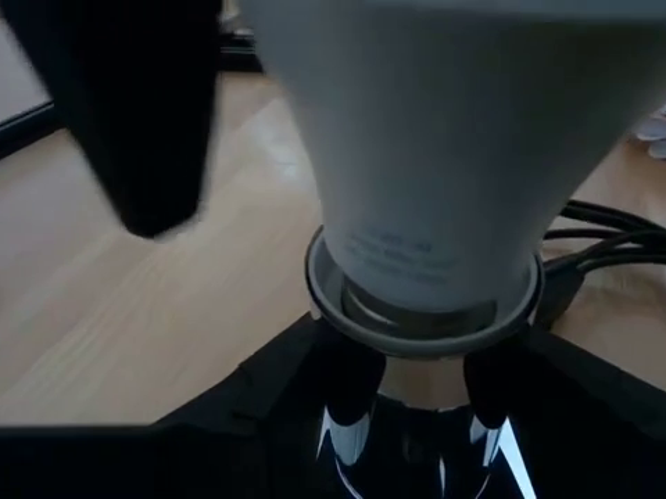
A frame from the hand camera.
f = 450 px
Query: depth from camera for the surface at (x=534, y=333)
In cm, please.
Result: Close to 8.7 centimeters.
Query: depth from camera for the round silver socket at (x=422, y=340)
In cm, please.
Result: Close to 7.2 centimeters.
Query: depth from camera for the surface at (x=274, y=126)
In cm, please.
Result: Close to 37.4 centimeters.
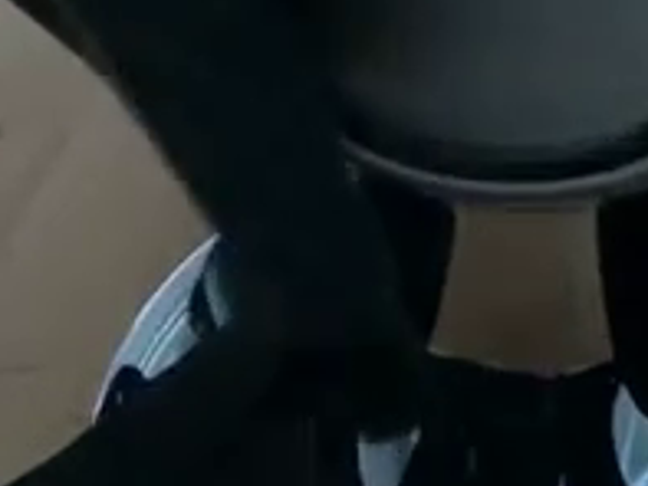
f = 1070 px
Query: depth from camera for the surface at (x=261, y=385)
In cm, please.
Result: Close to 8.3 centimeters.
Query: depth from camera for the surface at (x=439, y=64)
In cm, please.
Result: Close to 7.1 centimeters.
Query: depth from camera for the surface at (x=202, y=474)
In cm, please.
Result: Close to 6.9 centimeters.
